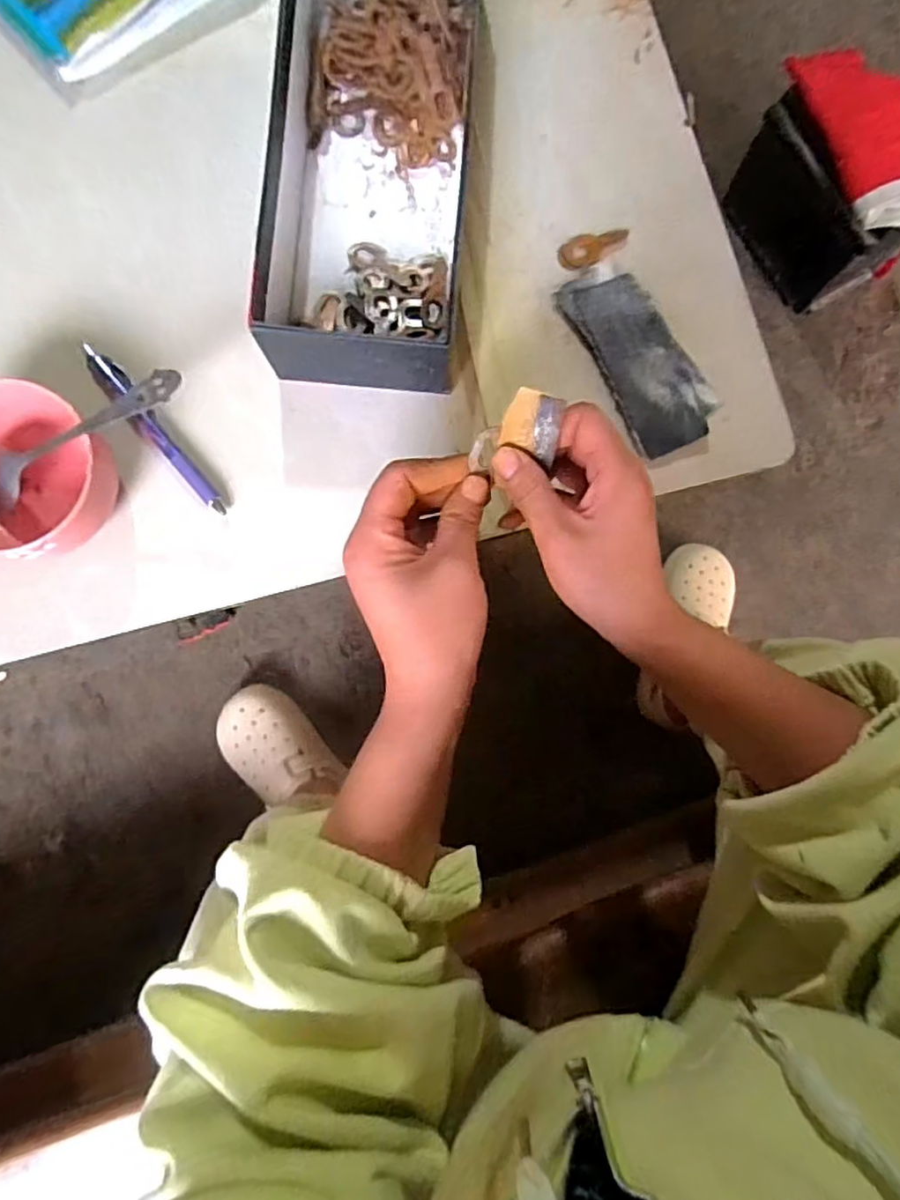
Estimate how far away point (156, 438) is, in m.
0.401
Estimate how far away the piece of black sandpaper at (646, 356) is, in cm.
45.0
